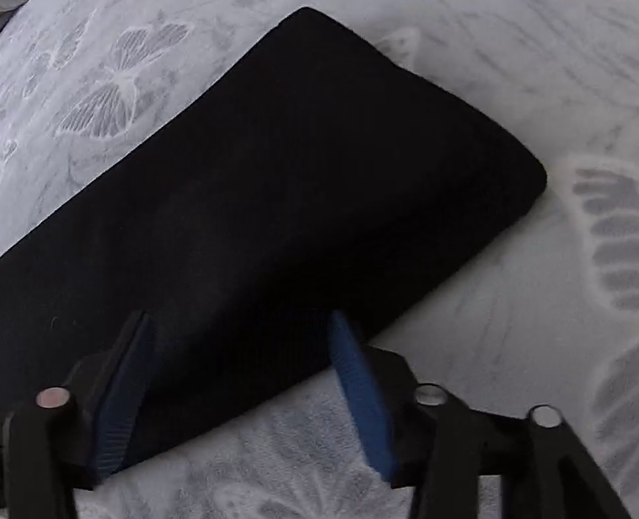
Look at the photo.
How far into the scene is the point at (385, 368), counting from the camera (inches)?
4 inches
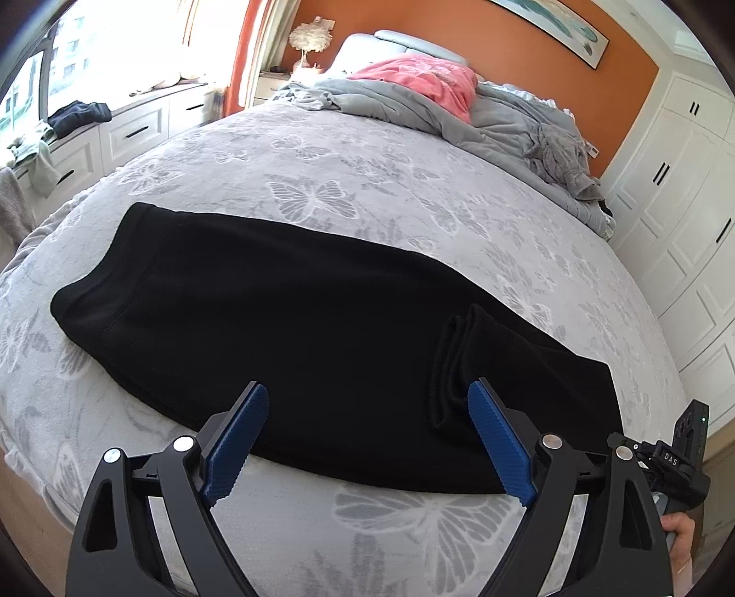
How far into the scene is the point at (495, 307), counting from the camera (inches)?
12 inches
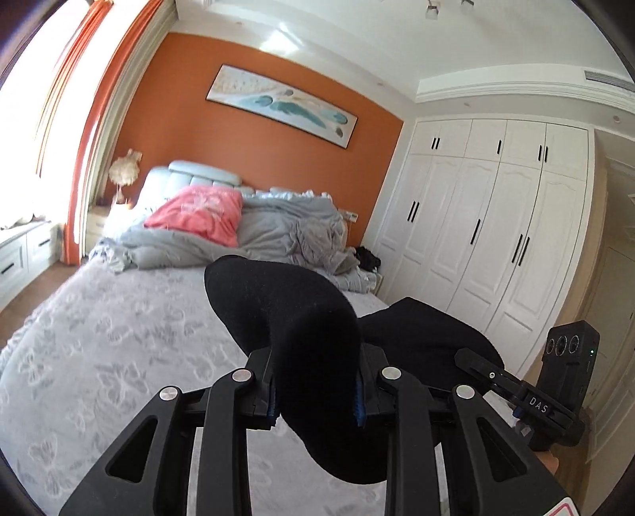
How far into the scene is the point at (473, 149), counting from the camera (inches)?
67 inches
